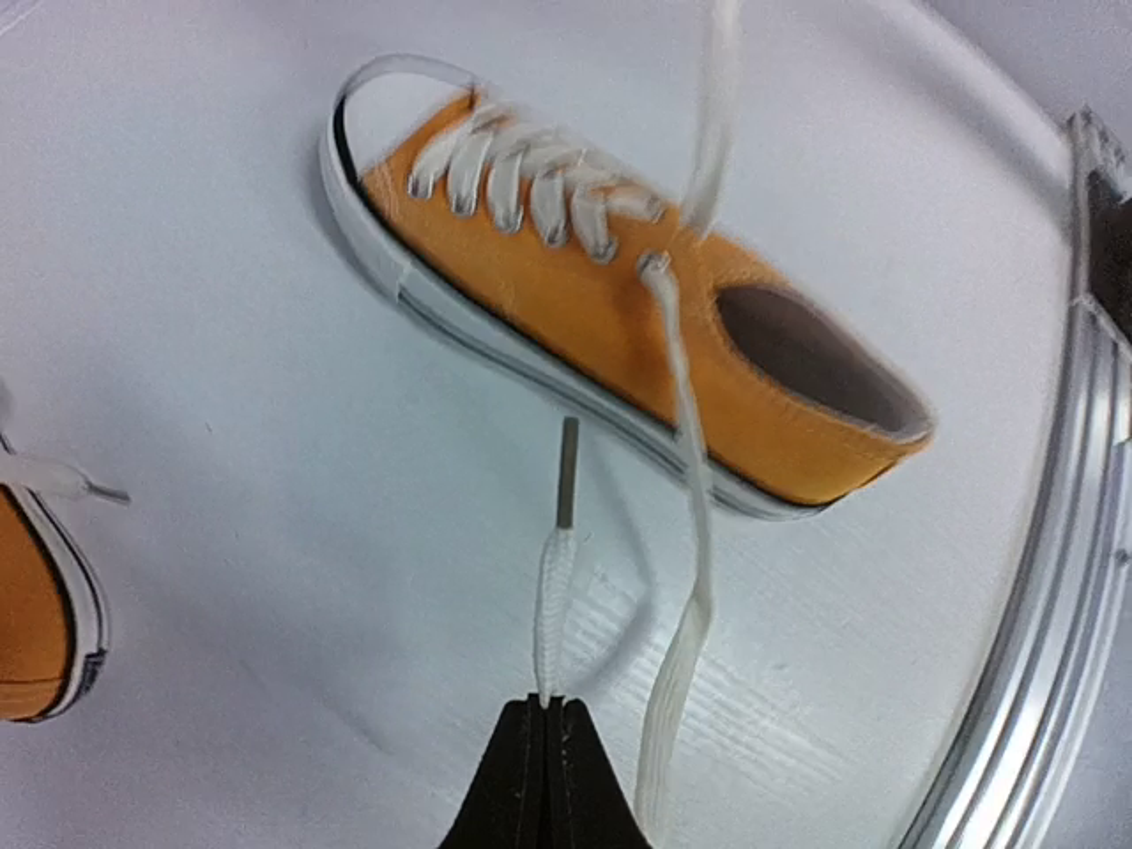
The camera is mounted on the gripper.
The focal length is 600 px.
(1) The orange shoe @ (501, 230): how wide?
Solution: 7.6 centimeters.
